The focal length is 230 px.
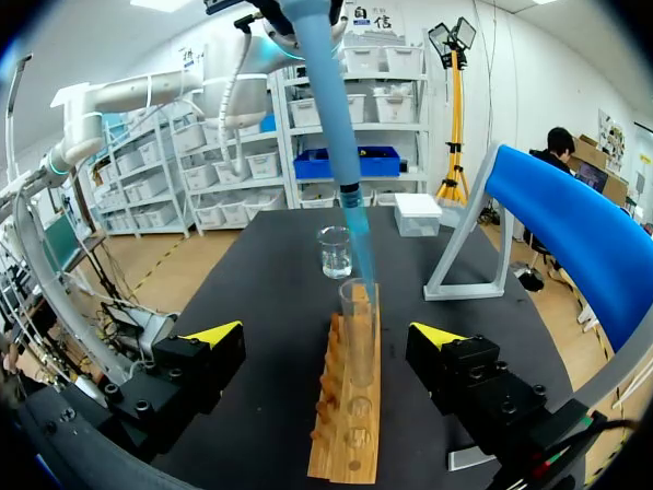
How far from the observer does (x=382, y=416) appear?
214mm

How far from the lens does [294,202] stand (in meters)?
2.014

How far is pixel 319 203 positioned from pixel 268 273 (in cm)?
156.2

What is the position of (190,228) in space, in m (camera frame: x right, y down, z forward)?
(-1.737, -0.217, 2.594)

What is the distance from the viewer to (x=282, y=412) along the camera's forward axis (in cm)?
22.9

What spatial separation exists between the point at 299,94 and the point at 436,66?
1361 millimetres

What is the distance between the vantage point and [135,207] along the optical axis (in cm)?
259.0

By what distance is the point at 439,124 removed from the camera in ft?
6.013

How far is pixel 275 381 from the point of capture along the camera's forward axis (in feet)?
0.885

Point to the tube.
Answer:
(357, 317)

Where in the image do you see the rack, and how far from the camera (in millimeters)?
(346, 438), 140 millimeters

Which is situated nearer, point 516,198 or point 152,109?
point 516,198

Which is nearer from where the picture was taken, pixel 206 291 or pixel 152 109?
pixel 206 291

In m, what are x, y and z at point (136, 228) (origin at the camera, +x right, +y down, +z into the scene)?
(-2.768, -0.244, 2.509)

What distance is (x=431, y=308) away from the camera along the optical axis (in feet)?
1.144

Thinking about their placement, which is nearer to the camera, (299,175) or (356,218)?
(356,218)

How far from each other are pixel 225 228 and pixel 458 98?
2428 millimetres

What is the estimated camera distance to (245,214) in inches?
82.73

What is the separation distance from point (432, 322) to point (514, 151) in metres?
0.275
